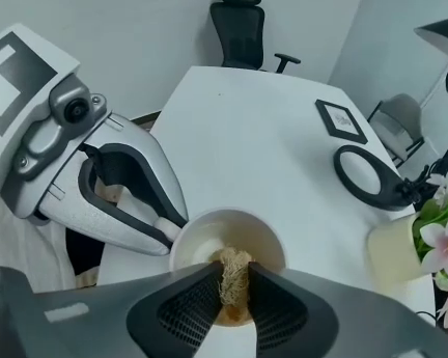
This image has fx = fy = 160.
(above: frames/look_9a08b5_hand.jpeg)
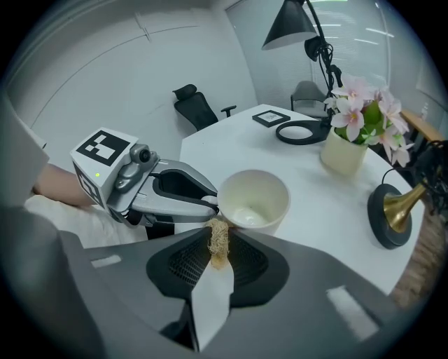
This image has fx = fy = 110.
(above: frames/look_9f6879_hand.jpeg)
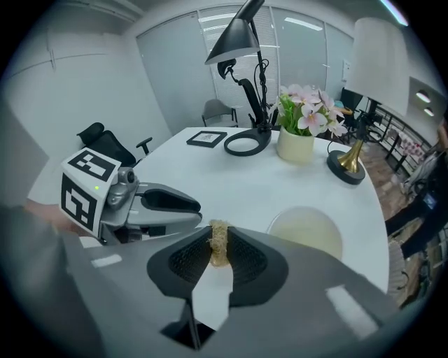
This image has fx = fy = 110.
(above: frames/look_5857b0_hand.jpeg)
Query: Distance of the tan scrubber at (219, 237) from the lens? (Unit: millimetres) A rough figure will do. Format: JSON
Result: {"estimate_mm": 100}
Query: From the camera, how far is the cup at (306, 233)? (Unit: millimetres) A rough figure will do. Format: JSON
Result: {"estimate_mm": 144}
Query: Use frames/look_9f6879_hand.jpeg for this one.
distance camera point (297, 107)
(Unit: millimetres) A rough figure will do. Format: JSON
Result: {"estimate_mm": 1187}
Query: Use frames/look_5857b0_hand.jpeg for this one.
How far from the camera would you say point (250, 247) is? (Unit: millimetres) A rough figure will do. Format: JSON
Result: {"estimate_mm": 69}
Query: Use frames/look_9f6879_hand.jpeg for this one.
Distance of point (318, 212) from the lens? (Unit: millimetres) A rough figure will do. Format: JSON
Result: {"estimate_mm": 144}
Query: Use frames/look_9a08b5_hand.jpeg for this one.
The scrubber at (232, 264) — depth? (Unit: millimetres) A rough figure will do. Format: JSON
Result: {"estimate_mm": 102}
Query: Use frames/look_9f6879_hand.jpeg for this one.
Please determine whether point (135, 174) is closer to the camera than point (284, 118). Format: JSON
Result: {"estimate": true}
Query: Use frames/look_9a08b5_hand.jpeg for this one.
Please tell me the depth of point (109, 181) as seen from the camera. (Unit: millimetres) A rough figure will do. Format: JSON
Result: {"estimate_mm": 131}
